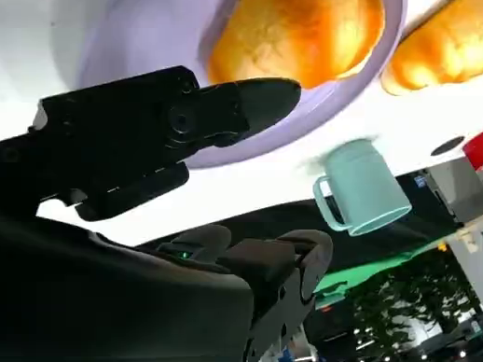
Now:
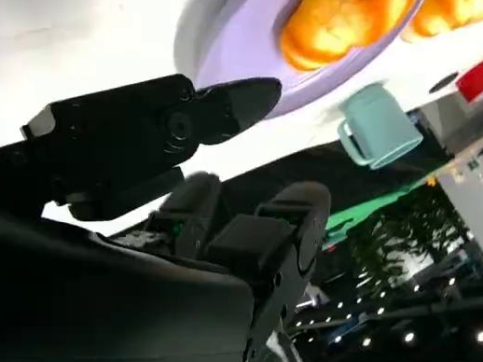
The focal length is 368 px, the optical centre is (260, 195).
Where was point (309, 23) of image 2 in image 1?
[233, 51]
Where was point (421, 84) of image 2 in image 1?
[419, 147]
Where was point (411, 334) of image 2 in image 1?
out of view
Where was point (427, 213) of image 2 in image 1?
[438, 278]
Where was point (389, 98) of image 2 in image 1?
[376, 157]
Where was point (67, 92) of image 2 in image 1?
out of view
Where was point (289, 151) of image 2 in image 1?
[264, 204]
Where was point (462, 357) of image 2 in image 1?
out of view
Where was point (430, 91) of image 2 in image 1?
[432, 154]
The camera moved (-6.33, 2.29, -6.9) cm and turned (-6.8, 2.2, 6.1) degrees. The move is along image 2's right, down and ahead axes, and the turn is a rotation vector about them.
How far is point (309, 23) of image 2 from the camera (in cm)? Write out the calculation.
Match in image 1: (233, 51)
Lens distortion: small
Without the rotation = (233, 51) rotated by (6.8, -2.2, -6.1) degrees = (198, 2)
Disparity in x = 198 - 309 = -111 px
Pixels from centre = 198 - 260 = -62 px
Depth = (focal length * move right - pixels from centre * move ahead) / disparity = (368 * (-6.33) - (-62) * (-6.9)) / (-111) = (-2329.44 - 427.8) / (-111) = -2757.24 / (-111) = 24.8 cm
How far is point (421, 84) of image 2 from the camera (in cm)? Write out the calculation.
Match in image 1: (419, 147)
Lens distortion: small
Without the rotation = (419, 147) rotated by (6.8, -2.2, -6.1) degrees = (398, 87)
Disparity in x = 398 - 421 = -23 px
Pixels from centre = 398 - 260 = 138 px
Depth = (focal length * move right - pixels from centre * move ahead) / disparity = (368 * (-6.33) - 138 * (-6.9)) / (-23) = (-2329.44 - (-952.2)) / (-23) = -1377.24 / (-23) = 59.9 cm
